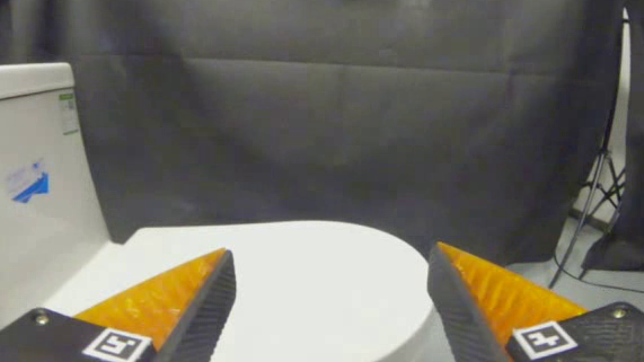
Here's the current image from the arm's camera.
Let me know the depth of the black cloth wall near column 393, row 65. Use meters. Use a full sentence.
In camera coordinates, the black cloth wall near column 393, row 65 has a depth of 0.647 m.
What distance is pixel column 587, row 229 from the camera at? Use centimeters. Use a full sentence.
From the lens, pixel column 587, row 229 is about 111.2 cm away.
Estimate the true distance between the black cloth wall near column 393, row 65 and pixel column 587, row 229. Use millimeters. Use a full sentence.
distance from the black cloth wall near column 393, row 65 to pixel column 587, row 229 is roughly 1076 mm
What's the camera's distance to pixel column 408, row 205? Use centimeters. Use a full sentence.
In this image, the depth of pixel column 408, row 205 is roughly 74.3 cm.
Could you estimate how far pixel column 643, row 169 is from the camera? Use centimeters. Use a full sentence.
In this image, the depth of pixel column 643, row 169 is roughly 77.1 cm.
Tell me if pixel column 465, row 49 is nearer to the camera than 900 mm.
yes
